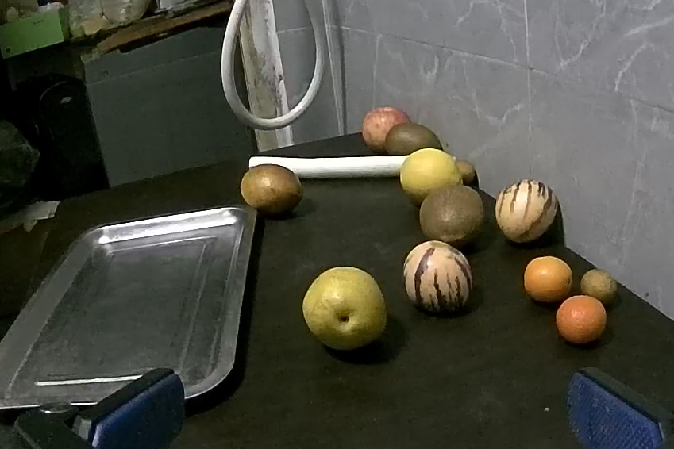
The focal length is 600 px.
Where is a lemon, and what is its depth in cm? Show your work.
Location: (429, 174)
Opposite edges: (400, 186), (453, 159)
Size in pixels = √((453 - 400)² + (186 - 159)²) = 59 px
Actual size ≈ 5.9 cm
Depth = focal length · actual size / size in pixels = 600 · 5.9 / 59 = 60.0 cm
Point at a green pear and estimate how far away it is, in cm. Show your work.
Location: (344, 307)
Opposite edges: (329, 269), (358, 348)
Size in pixels = √((358 - 329)² + (348 - 269)²) = 84 px
Actual size ≈ 5.4 cm
Depth = focal length · actual size / size in pixels = 600 · 5.4 / 84 = 38.6 cm
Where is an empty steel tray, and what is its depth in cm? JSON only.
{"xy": [132, 303], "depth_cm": 48.5}
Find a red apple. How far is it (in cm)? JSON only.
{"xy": [386, 127], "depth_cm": 73.5}
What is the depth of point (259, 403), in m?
0.358
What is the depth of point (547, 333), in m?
0.393
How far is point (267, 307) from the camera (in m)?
0.460
